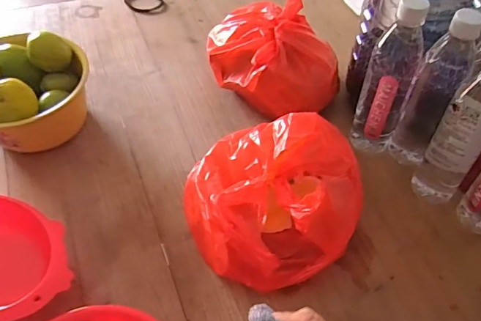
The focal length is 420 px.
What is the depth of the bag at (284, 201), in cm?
51.3
